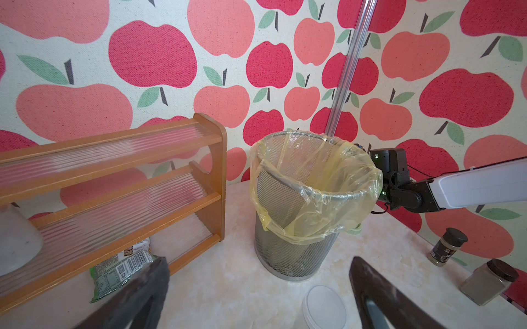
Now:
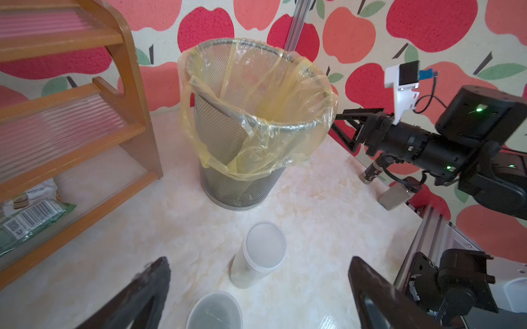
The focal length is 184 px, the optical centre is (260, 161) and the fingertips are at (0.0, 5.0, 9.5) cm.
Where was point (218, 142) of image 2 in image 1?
[276, 209]
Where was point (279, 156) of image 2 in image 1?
[331, 221]
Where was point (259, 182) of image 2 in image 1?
[312, 249]
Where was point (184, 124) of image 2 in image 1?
[252, 194]
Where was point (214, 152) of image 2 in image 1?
[273, 216]
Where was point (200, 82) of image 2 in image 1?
[267, 163]
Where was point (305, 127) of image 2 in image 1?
[353, 196]
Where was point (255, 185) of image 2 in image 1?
[309, 253]
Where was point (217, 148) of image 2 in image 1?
[275, 214]
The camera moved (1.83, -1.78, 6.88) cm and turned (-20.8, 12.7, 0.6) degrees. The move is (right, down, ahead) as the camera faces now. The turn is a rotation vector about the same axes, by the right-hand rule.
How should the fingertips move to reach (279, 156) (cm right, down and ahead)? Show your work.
Match in image 1: (331, 221)
Lens distortion: small
Without the rotation = (331, 221) rotated by (20.8, -12.7, -0.6) degrees = (285, 150)
Shift in x = 285 − 279 = 6 px, too small to triangulate
Depth by eye ≈ 26.0 cm
Right of the camera = (x − centre x) × depth ÷ focal length = (279 − 260) × 26.0 ÷ 184 = 2.7 cm
Down from the camera = (y − centre y) × depth ÷ focal length = (156 − 161) × 26.0 ÷ 184 = -0.7 cm
Offset = (right, down, depth) − fingertips = (2.7, -0.7, 26.0) − (0.0, 5.0, 9.5) = (2.7, -5.7, 16.5) cm
Between the fingers? no
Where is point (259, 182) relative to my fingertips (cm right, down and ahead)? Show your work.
Match in image 1: (312, 249)
Lens distortion: small
Without the rotation = (312, 249) rotated by (20.8, -12.7, -0.6) degrees = (267, 174)
Shift in x = 267 − 259 = 8 px, too small to triangulate
Depth by eye ≈ 34.2 cm
Right of the camera ≈ -0.2 cm
Down from the camera ≈ 3.7 cm
Offset = (right, down, depth) − fingertips = (-0.2, 3.7, 34.2) − (0.0, 5.0, 9.5) = (-0.2, -1.3, 24.7) cm
Between the fingers? no
